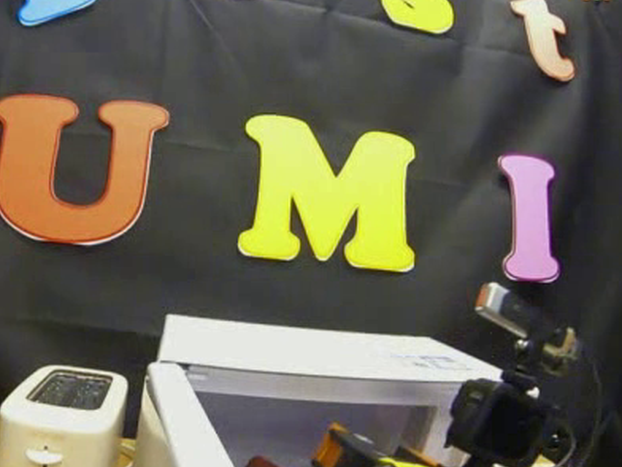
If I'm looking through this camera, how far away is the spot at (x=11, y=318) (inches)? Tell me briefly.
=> 27.8in, roughly.
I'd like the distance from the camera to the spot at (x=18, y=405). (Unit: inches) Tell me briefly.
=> I'd say 15.8in.
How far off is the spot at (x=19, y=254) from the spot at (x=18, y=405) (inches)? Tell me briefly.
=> They're about 16.2in apart.
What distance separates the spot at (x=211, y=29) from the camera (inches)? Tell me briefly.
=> Its depth is about 35.7in.
